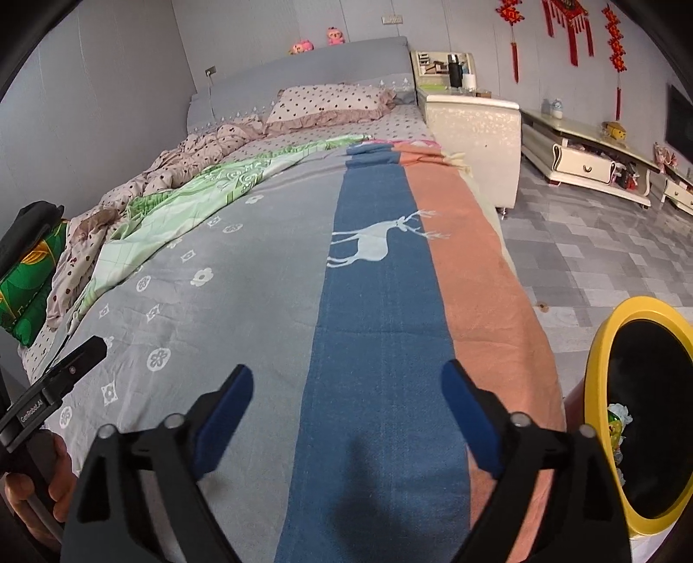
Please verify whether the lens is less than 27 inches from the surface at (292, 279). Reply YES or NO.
YES

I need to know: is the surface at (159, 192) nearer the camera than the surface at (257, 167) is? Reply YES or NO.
NO

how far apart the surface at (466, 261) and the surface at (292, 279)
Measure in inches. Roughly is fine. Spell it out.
nine inches

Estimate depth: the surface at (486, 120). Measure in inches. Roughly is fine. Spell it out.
thirty-four inches

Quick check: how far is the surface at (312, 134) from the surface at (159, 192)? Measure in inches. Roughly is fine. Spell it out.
thirty-four inches

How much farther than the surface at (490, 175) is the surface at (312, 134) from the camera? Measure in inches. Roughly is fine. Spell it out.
nine inches

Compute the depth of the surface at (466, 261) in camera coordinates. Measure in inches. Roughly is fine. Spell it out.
eleven inches

